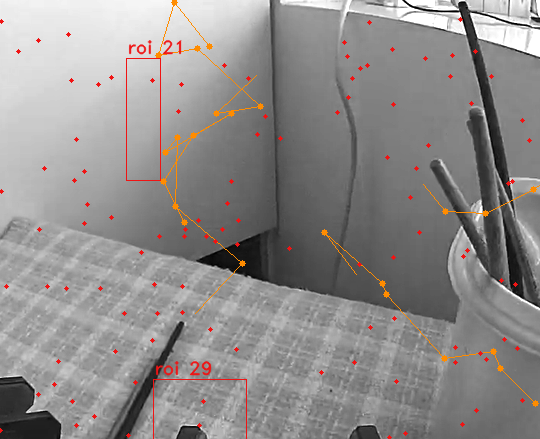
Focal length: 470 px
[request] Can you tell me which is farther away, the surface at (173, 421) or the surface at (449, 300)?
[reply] surface at (449, 300)
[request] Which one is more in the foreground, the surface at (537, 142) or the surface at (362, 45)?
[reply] surface at (537, 142)
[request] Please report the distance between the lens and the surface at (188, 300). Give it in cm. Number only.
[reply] 34.0
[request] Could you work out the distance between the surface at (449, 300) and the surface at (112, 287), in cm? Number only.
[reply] 30.8
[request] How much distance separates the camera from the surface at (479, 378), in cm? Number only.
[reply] 15.3
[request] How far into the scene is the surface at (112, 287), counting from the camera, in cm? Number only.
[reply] 35.5
